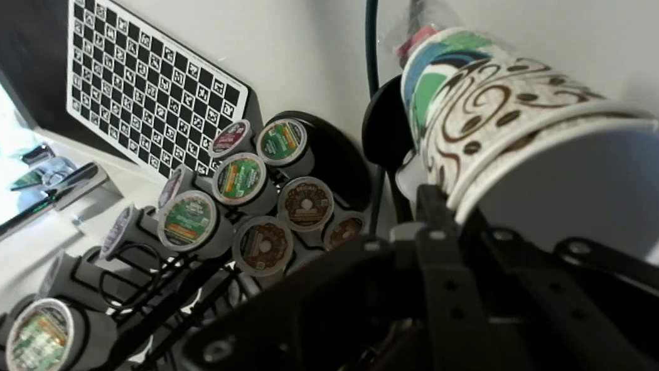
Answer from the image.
If this picture were projected onto a screen, which side would the white coffee pod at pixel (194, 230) be on for the audience in front: left or right?
Answer: Left.
Between the white coffee pod and the image centre, which has the smaller pixel x-coordinate, the centre or the object?
Answer: The object.
